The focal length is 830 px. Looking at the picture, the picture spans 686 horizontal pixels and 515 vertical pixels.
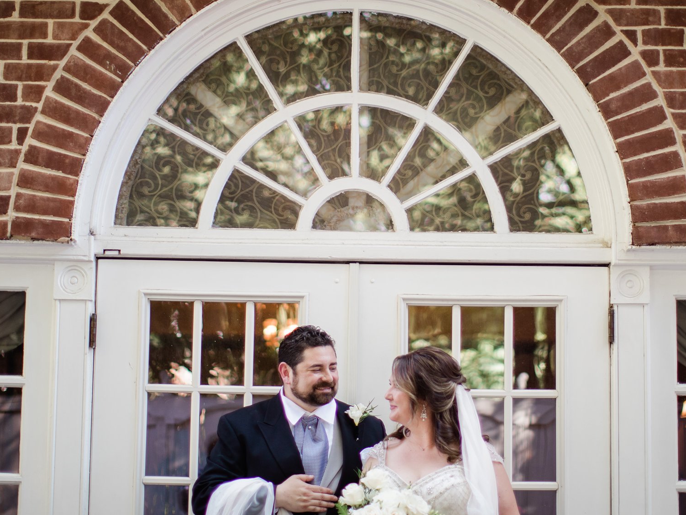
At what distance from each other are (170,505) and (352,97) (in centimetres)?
201

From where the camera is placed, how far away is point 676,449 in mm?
3629

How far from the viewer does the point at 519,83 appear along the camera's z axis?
3804mm

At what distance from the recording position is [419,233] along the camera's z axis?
12.4ft

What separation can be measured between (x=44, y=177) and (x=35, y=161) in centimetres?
8

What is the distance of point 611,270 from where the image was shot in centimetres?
367

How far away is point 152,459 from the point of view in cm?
374

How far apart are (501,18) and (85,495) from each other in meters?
2.79

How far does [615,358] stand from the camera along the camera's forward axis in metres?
3.63

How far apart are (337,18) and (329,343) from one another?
1546 millimetres

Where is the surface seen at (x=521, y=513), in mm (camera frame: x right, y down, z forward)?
(802, 1146, 3722)

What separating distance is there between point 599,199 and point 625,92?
49 cm

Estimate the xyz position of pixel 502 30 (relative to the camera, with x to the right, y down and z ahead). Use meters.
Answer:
(0.72, -1.03, 3.71)

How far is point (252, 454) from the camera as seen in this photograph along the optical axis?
3.31m

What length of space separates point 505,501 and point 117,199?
83.9 inches

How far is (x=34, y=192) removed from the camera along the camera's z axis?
362 centimetres

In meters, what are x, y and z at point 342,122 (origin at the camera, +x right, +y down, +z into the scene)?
(0.00, -0.63, 3.84)

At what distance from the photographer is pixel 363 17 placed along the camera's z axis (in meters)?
3.83
